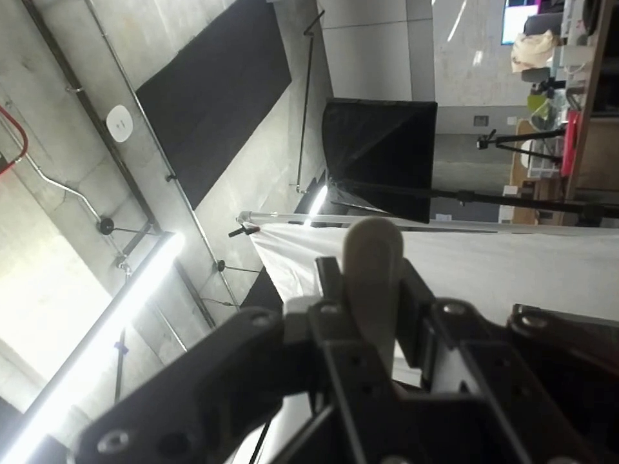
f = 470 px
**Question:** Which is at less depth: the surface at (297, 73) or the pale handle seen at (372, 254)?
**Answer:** The pale handle seen at (372, 254).

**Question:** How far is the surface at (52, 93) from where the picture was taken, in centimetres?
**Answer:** 262.4 centimetres.

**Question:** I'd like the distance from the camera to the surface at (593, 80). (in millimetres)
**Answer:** 1985 millimetres.

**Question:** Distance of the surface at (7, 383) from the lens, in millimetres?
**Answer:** 2562 millimetres.

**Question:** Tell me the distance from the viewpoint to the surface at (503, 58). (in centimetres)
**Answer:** 490.1 centimetres.

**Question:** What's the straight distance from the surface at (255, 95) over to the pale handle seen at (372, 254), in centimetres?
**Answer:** 401.3 centimetres.

